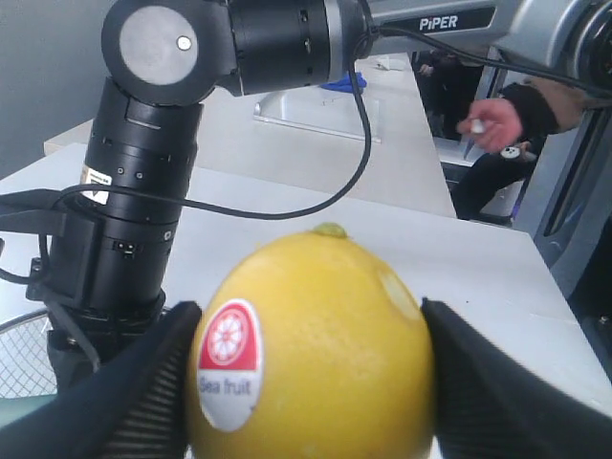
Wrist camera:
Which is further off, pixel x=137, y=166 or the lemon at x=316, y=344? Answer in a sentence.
I'd go with pixel x=137, y=166.
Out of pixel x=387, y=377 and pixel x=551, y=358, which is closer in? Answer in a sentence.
Pixel x=387, y=377 is nearer the lens.
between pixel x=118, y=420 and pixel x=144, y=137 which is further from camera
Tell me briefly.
Pixel x=144, y=137, I'd say.
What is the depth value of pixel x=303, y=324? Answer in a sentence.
The camera is 8 centimetres from pixel x=303, y=324.
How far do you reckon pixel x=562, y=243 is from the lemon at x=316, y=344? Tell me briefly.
Around 135 centimetres.
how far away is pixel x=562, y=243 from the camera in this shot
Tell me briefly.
Roughly 125 centimetres.
